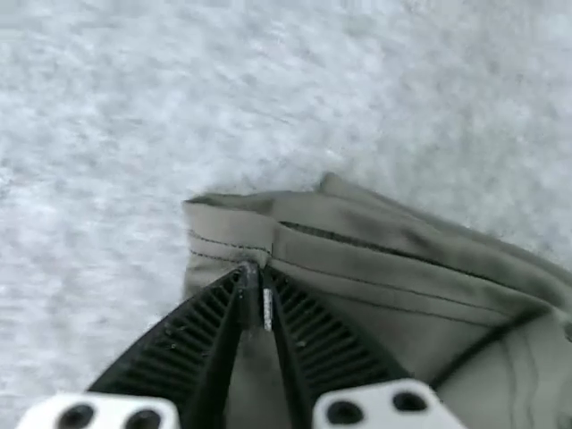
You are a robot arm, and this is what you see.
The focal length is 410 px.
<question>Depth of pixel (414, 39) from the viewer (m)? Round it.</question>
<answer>0.14m</answer>
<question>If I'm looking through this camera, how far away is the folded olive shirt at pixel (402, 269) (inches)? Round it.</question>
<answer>6in</answer>
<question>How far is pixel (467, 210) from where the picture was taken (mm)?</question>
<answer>157mm</answer>
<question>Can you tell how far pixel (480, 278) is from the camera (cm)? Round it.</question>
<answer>15cm</answer>
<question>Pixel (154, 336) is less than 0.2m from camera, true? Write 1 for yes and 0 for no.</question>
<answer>1</answer>
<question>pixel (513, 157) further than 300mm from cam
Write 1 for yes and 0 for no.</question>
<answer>0</answer>
